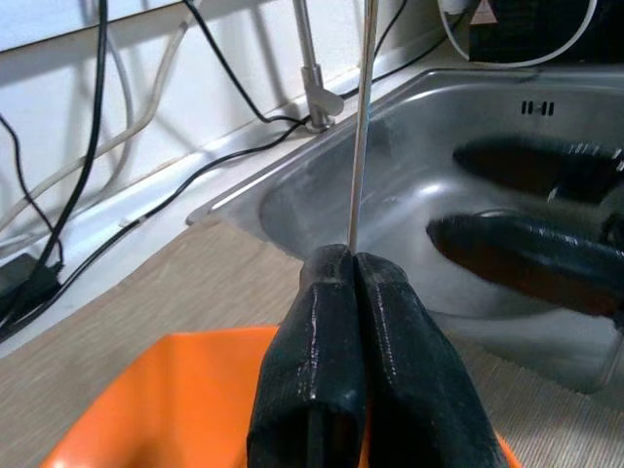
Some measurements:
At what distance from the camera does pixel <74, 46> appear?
The depth is 38.5 centimeters.
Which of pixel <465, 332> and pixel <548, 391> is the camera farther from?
Pixel <465, 332> is more distant.
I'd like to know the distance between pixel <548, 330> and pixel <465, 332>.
The distance is about 4.8 centimeters.
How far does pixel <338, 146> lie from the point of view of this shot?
55.7 centimeters.
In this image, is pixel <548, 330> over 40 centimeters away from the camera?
No.
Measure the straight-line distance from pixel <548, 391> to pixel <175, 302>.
Roughly 27.4 centimeters in a straight line.
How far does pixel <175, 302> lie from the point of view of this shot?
The camera is 33.5 centimeters from pixel <175, 302>.
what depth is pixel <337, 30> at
63.0 centimeters or so.
